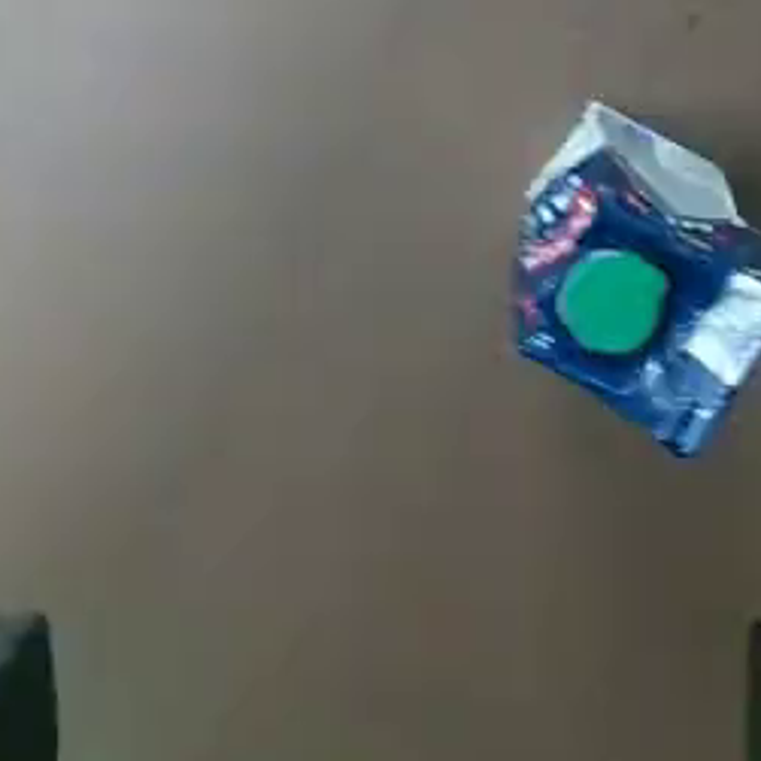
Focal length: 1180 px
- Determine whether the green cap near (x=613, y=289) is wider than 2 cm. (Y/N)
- Y
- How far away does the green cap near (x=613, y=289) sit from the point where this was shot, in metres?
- approx. 0.387 m
